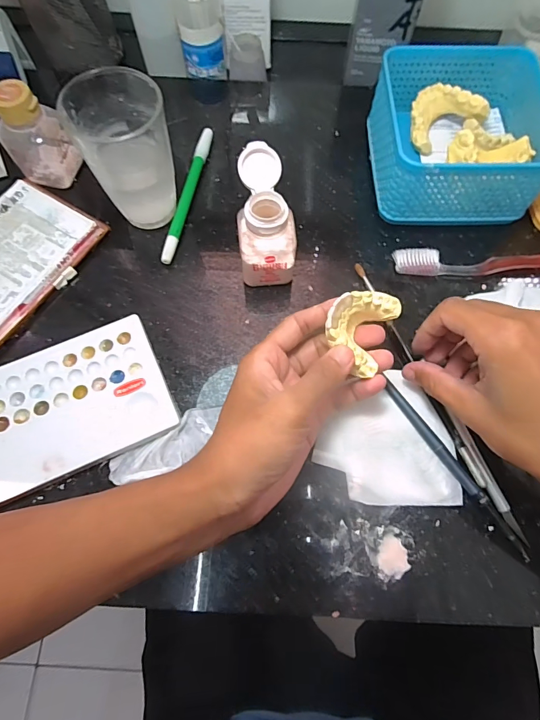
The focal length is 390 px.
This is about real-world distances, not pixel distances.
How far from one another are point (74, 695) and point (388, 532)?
79.0 centimetres

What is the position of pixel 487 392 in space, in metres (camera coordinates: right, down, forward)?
(0.122, 0.018, 0.214)

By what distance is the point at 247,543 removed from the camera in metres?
0.25

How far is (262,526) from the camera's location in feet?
0.83

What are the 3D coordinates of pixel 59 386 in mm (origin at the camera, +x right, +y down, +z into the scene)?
(-150, 19, 277)

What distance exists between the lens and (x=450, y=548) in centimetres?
24.7

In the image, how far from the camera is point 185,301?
0.31 metres

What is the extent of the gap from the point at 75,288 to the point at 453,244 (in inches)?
12.54

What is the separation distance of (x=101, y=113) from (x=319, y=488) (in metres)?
0.31

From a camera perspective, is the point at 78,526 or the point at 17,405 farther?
the point at 17,405

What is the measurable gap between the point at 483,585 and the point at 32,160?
1.545 ft

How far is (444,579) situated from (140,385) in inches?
9.46

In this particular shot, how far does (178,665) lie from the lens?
457mm

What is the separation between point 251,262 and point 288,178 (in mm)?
119

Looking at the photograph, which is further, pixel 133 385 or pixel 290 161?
pixel 290 161

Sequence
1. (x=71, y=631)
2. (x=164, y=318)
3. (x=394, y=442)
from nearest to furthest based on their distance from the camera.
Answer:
(x=394, y=442) < (x=164, y=318) < (x=71, y=631)

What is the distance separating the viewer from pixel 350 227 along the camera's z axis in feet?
1.12

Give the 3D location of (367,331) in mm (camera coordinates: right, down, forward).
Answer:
(66, -19, 261)

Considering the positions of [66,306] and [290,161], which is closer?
[66,306]

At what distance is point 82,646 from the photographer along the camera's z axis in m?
0.68

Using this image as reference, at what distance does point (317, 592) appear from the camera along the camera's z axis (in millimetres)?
239

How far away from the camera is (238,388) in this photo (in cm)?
23.3

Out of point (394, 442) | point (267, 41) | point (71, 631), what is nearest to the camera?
point (394, 442)
